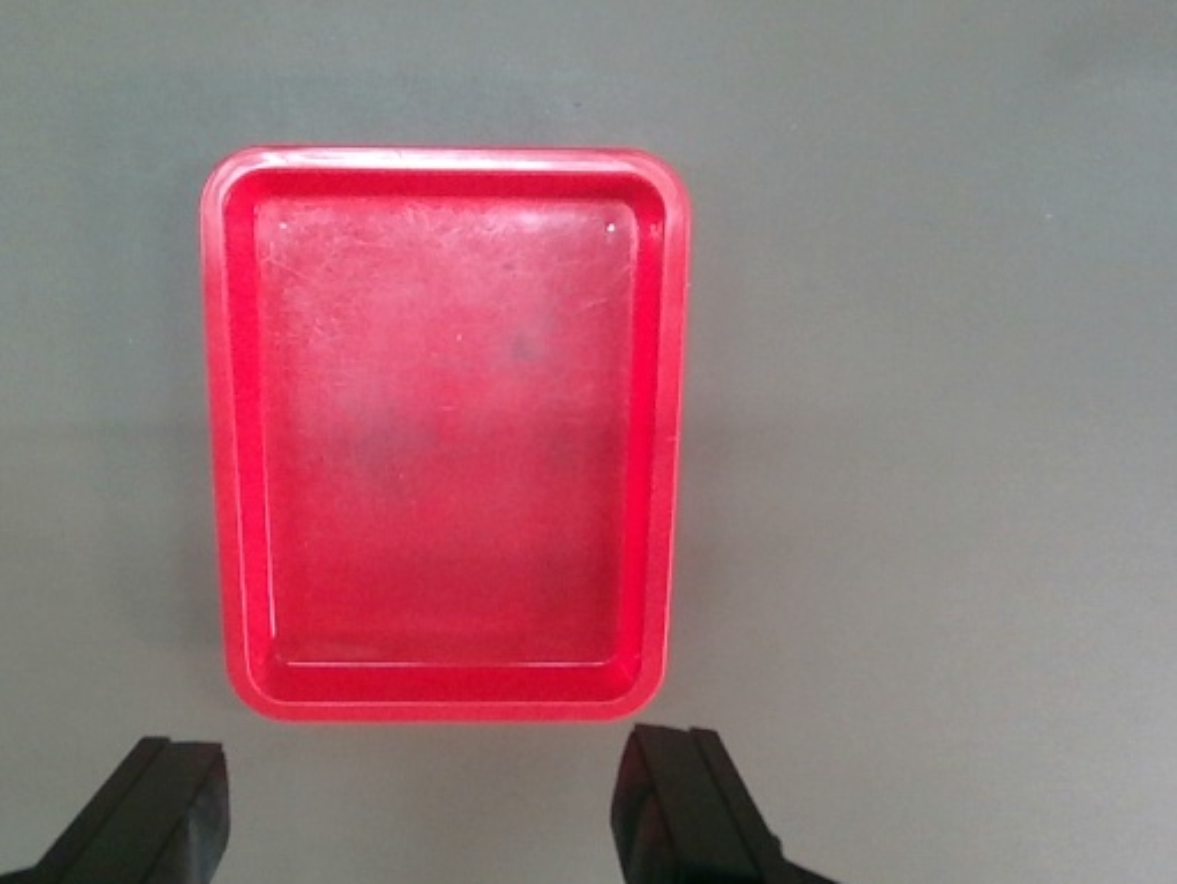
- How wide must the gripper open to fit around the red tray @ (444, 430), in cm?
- 26.2 cm
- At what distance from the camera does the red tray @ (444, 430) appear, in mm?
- 533 mm
